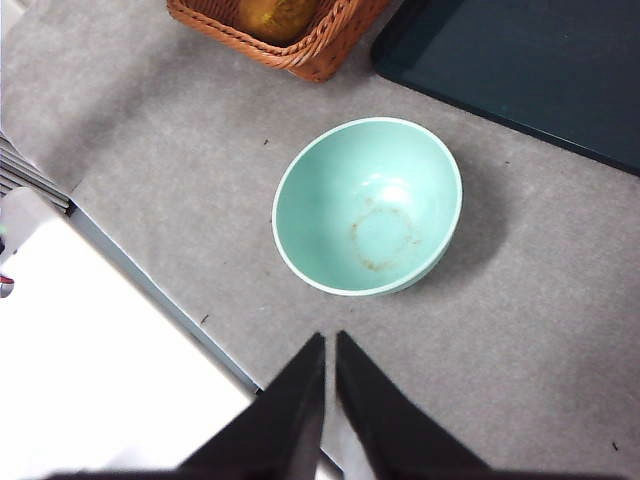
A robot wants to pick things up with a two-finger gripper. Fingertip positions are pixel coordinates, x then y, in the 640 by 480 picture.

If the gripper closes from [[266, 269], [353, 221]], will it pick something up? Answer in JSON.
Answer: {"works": true}

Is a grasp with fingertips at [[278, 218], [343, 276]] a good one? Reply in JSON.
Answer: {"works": false, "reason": "slips"}

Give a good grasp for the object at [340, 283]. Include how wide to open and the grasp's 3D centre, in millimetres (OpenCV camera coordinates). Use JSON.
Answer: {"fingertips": [[387, 206], [437, 124]], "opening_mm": 70, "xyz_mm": [59, -52, 315]}

